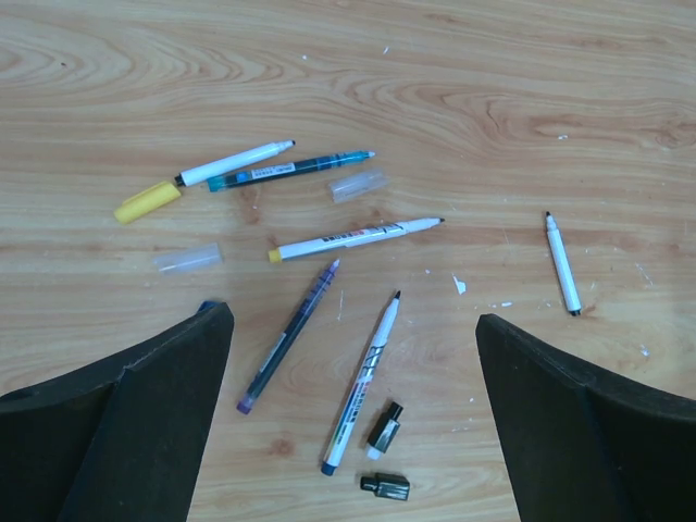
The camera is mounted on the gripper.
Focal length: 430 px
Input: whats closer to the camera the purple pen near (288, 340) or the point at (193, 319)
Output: Between the purple pen near (288, 340) and the point at (193, 319), the one that comes first in depth is the point at (193, 319).
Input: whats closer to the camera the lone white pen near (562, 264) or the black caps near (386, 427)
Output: Between the lone white pen near (562, 264) and the black caps near (386, 427), the one that comes first in depth is the black caps.
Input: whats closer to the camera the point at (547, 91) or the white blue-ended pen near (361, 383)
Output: Between the point at (547, 91) and the white blue-ended pen near (361, 383), the one that comes first in depth is the white blue-ended pen near (361, 383).
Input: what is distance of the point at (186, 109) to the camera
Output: The depth of the point at (186, 109) is 29cm.
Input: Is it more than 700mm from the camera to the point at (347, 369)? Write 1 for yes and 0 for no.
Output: 0
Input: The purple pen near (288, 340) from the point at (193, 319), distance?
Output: Measured point to point, the purple pen near (288, 340) and the point at (193, 319) are 16cm apart.
